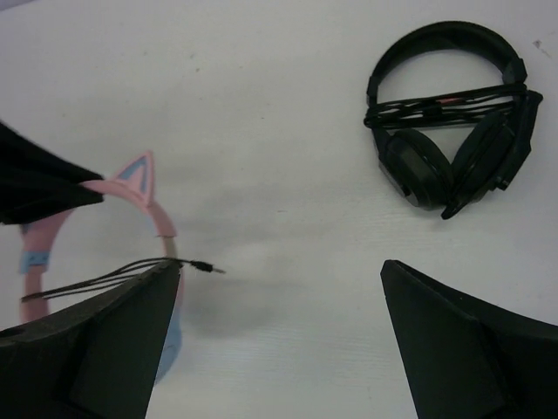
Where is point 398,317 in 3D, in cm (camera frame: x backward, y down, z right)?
(-12.9, 4.0, 4.4)

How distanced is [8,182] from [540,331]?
1.144 ft

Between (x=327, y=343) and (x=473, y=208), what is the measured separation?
0.219 m

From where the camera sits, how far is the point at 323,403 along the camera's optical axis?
1.252ft

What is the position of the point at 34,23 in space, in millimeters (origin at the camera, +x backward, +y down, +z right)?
(-633, -351, -463)

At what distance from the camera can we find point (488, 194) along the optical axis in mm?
361

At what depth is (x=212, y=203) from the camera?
46.2 cm

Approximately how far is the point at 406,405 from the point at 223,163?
358 millimetres

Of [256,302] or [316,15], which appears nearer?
[256,302]

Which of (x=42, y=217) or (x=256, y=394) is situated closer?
(x=42, y=217)

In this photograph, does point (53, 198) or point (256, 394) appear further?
point (256, 394)

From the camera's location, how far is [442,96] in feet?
1.134

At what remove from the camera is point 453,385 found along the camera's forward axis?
0.289 feet

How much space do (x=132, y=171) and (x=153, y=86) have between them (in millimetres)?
271

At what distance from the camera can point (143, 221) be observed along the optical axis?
0.494 meters

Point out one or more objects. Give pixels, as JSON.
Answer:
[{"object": "small metal plug", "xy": [205, 268]}]

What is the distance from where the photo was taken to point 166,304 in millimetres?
134

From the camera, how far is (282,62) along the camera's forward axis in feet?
1.508
